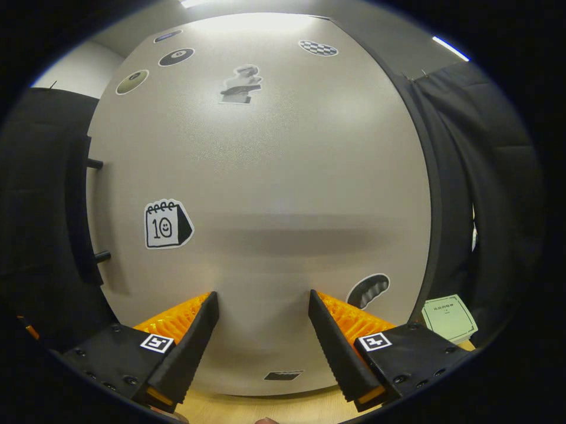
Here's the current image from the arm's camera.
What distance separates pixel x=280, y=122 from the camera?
14.9 cm or so.
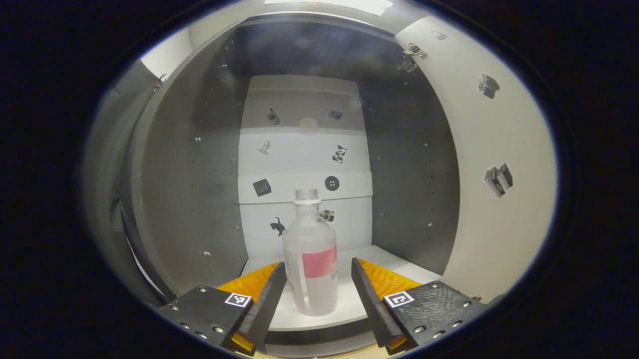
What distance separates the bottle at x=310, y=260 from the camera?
14.5 cm or so.
